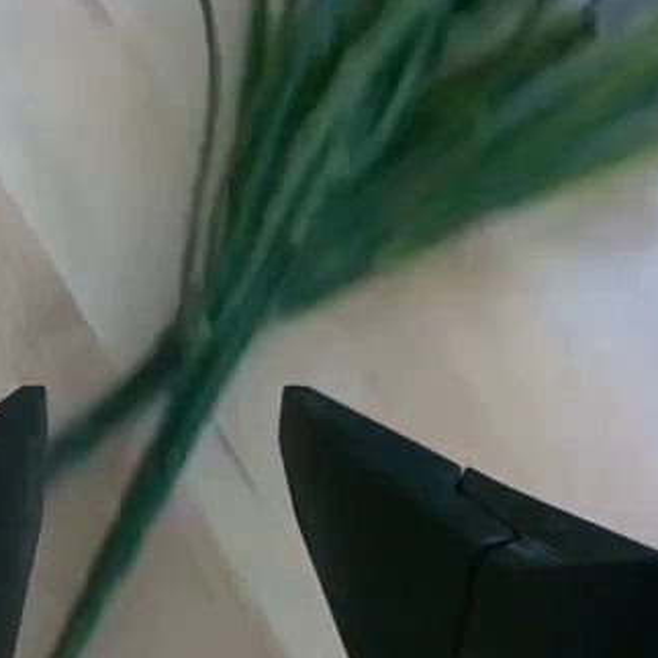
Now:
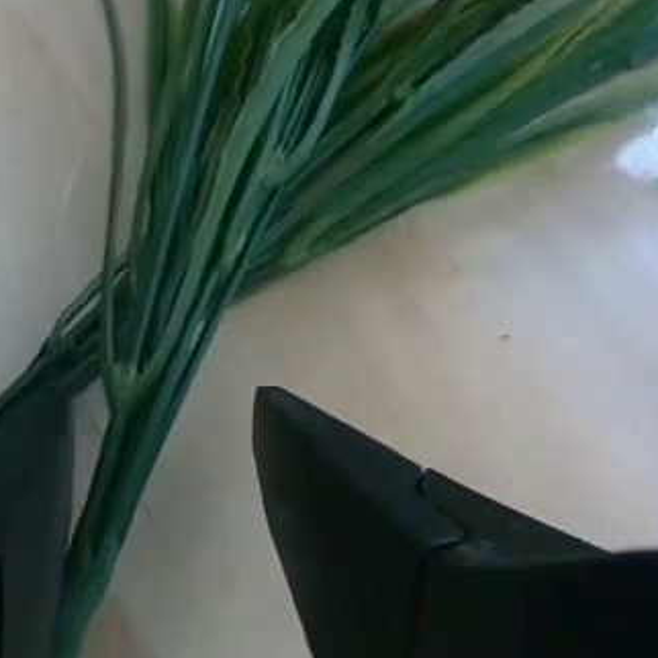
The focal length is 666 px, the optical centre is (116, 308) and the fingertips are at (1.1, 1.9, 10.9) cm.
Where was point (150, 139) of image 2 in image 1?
[235, 143]
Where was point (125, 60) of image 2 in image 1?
[221, 73]
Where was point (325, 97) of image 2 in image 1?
[391, 106]
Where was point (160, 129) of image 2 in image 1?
[245, 135]
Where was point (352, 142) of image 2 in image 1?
[429, 158]
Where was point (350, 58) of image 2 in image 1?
[418, 77]
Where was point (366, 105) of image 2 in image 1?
[443, 124]
